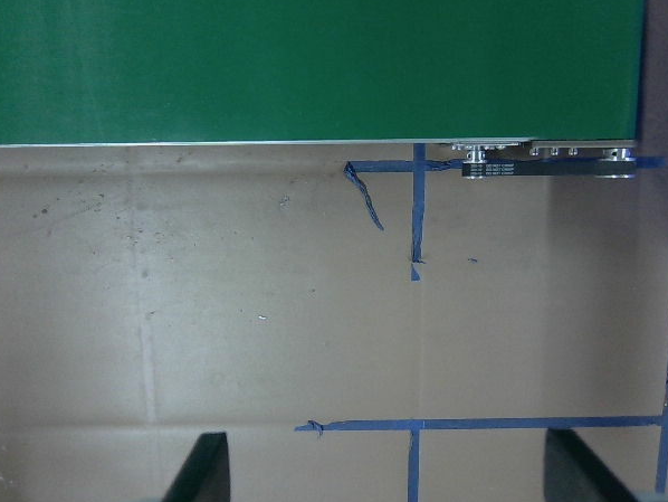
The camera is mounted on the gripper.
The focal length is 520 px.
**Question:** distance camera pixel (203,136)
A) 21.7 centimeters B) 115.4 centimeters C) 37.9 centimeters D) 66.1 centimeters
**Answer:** C)

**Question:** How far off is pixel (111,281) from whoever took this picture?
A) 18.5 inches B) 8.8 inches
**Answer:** A)

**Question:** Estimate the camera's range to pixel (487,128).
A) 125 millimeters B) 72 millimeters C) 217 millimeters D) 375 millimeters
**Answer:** D)

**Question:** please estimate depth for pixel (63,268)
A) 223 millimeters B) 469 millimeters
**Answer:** B)

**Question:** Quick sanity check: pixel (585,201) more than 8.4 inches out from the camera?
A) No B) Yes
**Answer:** B)

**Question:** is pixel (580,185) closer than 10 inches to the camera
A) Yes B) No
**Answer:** B)

